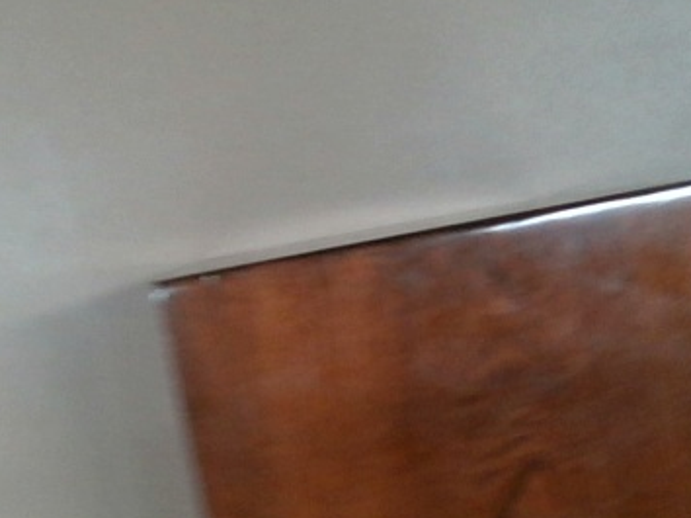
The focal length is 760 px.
I'd like the distance from the camera to the spot at pixel column 18, row 360. Answer in centimetres. Round it. Don't use digits. Answer: fifty-three centimetres
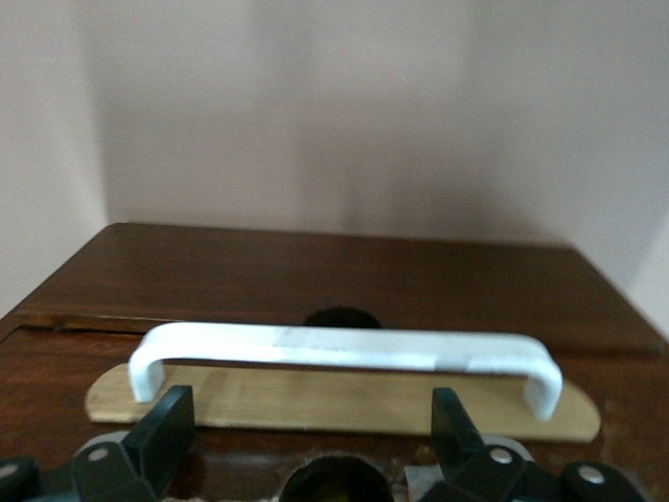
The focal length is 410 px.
I'd like the distance from the camera to the spot at pixel column 515, row 322. Answer in centimetres. Round it. Don't use digits. Answer: twenty-two centimetres
